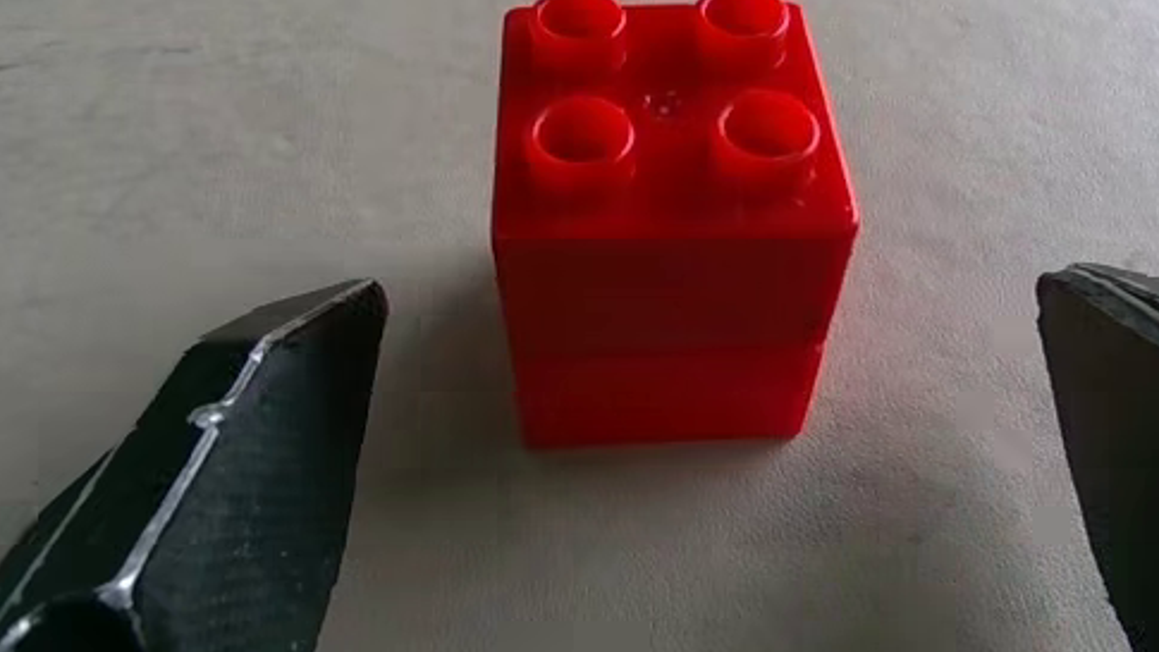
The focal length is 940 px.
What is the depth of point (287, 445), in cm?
7.5
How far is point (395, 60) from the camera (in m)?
0.147
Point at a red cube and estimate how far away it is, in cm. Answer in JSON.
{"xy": [672, 208], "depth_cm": 8.4}
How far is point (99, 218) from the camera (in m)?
0.125
